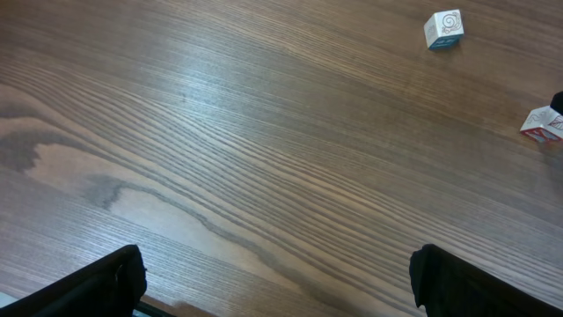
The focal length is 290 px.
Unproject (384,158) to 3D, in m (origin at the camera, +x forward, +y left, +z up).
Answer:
(0.350, -0.125, 0.001)

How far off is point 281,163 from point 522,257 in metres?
0.305

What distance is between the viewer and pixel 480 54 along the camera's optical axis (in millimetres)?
357

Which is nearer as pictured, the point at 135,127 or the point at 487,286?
the point at 487,286

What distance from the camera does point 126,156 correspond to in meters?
0.365

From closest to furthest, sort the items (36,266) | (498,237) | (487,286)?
(487,286) → (498,237) → (36,266)

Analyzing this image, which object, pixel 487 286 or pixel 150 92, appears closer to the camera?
pixel 487 286

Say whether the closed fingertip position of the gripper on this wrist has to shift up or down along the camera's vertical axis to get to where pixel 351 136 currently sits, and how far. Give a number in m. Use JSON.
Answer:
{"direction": "up", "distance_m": 0.062}

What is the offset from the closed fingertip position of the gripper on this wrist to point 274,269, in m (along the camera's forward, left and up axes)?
(0.249, 0.009, -0.099)

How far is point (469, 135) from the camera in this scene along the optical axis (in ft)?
1.142

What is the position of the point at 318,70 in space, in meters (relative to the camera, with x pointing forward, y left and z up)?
(0.364, -0.045, 0.113)

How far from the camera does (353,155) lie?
0.352 metres

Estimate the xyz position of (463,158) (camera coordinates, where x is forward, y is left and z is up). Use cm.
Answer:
(34.6, -22.0, 0.1)

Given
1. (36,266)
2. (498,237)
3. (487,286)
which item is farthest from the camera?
(36,266)

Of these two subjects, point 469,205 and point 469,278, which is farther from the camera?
point 469,205

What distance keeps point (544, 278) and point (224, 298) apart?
376 millimetres

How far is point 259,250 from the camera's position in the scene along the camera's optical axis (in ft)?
1.139

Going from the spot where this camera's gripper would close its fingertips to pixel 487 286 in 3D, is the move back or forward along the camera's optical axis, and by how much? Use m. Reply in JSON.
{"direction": "back", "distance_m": 0.029}

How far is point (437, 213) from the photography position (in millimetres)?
341

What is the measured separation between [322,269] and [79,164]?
1.105 feet

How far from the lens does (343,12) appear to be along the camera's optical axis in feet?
1.213

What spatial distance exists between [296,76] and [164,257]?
281 millimetres

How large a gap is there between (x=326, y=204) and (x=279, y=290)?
0.117 m

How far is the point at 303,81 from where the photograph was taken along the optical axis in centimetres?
36.3

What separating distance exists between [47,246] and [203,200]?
0.689 feet

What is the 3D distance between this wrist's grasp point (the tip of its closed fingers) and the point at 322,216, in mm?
259

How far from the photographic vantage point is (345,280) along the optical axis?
339mm
